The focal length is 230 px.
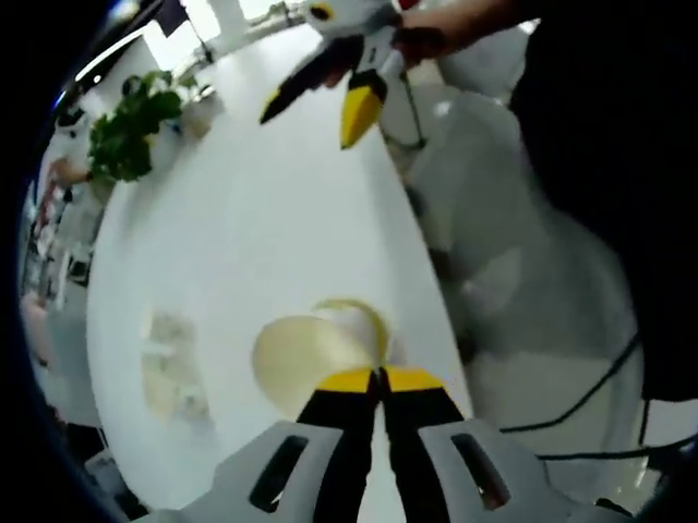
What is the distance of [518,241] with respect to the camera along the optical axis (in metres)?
0.199

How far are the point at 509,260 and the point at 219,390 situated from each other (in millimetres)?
401

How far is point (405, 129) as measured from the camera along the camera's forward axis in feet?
2.695

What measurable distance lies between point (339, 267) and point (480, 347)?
194 millimetres

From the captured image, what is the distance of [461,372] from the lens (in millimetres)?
227

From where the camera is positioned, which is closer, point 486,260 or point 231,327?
point 486,260

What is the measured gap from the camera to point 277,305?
269 millimetres

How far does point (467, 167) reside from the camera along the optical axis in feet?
0.708

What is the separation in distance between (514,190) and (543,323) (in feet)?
0.426

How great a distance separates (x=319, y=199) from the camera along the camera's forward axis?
0.309 meters

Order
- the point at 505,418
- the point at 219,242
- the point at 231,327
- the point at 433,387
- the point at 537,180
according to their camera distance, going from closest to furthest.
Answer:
the point at 433,387
the point at 537,180
the point at 505,418
the point at 231,327
the point at 219,242

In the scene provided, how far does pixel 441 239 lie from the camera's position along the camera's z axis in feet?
0.934

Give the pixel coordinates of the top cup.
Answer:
(300, 360)

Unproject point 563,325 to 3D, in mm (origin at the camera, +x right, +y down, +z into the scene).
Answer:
(171, 52, 150)

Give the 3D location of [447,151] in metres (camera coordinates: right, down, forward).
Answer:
(0.085, -0.130, 0.229)

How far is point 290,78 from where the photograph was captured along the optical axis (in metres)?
0.183

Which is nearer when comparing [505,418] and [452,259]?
[505,418]

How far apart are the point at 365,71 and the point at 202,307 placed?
361 mm
